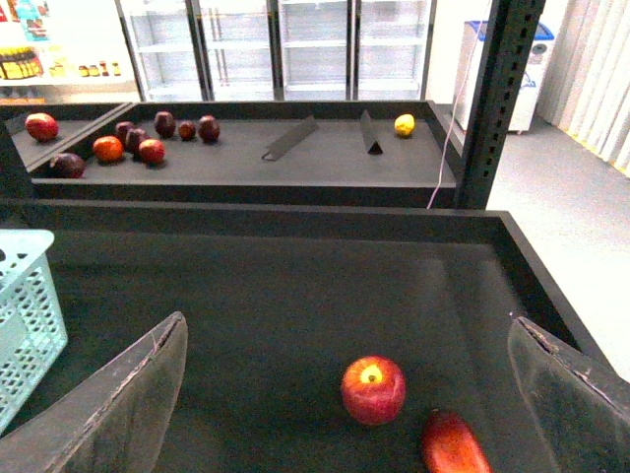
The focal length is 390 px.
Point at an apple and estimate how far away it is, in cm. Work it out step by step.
Location: (373, 389)
Endpoints: (374, 355), (374, 425)
Apparent size = 425 - 355 = 70 px
Physical size ≈ 8.8 cm
Distance = focal length × physical size / apparent size = 390 × 8.8 / 70 = 49.0 cm
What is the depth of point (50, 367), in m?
0.55
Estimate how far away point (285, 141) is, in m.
1.26
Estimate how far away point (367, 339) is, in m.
0.60
